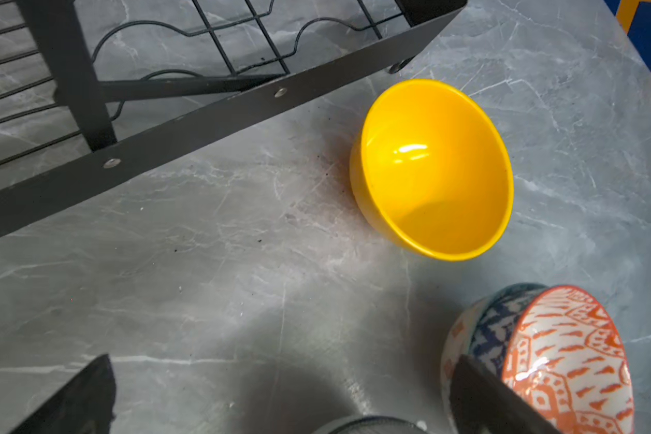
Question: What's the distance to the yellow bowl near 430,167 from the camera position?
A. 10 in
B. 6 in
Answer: A

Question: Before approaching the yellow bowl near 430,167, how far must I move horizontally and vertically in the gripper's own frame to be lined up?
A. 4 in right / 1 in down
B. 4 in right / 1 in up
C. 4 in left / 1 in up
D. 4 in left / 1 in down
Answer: A

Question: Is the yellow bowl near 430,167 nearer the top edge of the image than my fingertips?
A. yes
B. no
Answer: A

